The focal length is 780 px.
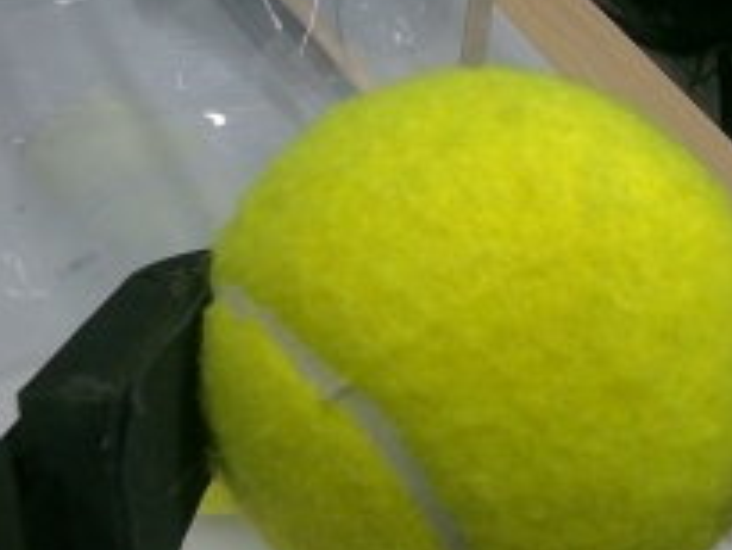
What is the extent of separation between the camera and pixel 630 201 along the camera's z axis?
0.232 ft

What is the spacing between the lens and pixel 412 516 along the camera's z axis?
0.071m

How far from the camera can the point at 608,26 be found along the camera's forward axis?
19.62 inches

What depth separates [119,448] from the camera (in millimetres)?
68

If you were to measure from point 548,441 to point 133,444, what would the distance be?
0.119 ft

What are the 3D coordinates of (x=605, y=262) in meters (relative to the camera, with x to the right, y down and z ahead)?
(0.022, -0.001, 0.068)

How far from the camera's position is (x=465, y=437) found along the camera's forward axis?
6.8cm

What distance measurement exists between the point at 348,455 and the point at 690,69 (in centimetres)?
165.9

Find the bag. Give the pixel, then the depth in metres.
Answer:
(30, 133), 0.342 metres

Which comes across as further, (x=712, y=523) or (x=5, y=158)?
(x=5, y=158)

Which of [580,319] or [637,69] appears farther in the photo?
[637,69]

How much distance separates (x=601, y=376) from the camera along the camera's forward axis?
0.067 meters

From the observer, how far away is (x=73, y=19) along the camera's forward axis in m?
0.389

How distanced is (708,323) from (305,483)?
41 mm

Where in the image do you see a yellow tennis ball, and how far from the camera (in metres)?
[494, 358], 0.068 metres

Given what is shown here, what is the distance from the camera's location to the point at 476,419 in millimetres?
68

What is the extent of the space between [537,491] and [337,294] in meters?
0.025

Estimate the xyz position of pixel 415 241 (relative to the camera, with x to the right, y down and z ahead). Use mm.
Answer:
(5, -3, 71)

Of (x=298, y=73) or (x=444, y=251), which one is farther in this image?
(x=298, y=73)
